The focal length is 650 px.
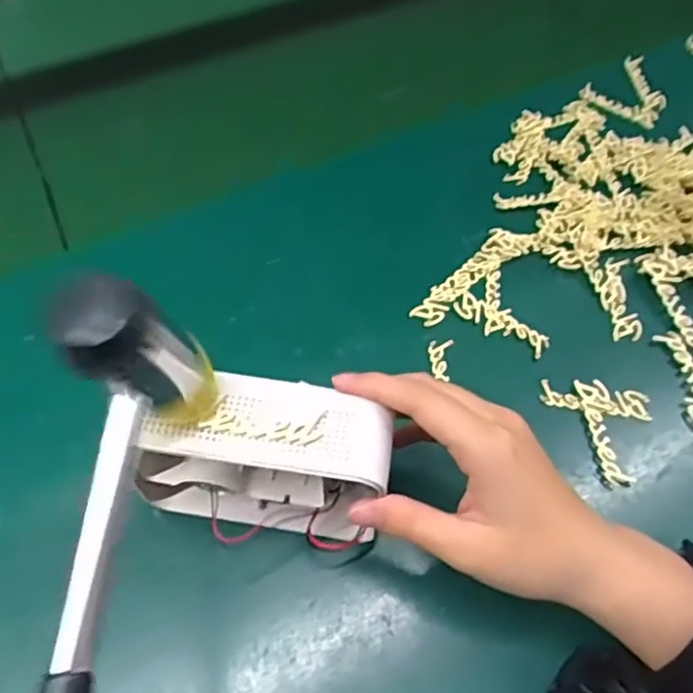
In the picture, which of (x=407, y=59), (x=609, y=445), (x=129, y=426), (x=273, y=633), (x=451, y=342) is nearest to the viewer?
(x=129, y=426)

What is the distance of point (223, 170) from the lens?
499 millimetres

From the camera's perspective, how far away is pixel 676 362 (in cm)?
40.5

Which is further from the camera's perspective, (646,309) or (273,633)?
(646,309)

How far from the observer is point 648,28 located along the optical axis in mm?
595

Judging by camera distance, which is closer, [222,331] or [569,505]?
[569,505]

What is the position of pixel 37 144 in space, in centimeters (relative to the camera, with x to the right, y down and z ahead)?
(-24.4, -15.9, 51.8)

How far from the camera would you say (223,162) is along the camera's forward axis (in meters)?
0.50

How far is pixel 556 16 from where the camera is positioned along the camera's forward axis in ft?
2.02

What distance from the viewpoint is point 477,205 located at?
46.8 centimetres

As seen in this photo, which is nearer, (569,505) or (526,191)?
(569,505)

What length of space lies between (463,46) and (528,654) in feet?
1.57

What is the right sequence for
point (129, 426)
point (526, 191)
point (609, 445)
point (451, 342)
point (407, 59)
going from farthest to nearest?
point (407, 59) → point (526, 191) → point (451, 342) → point (609, 445) → point (129, 426)

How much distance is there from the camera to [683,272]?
0.43m

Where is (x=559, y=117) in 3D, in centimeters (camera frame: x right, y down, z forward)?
(17.1, -18.4, 51.6)

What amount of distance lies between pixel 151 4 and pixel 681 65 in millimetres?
485

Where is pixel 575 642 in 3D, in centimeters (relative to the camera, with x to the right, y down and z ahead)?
(11.0, 14.3, 31.3)

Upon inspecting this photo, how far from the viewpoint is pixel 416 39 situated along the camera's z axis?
564mm

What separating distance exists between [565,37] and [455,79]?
0.451 ft

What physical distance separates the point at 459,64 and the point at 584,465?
0.35m

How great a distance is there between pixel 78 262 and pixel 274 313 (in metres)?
0.15

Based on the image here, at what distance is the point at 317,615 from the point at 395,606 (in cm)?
4.0

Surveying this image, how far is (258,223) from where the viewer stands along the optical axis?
47.8cm
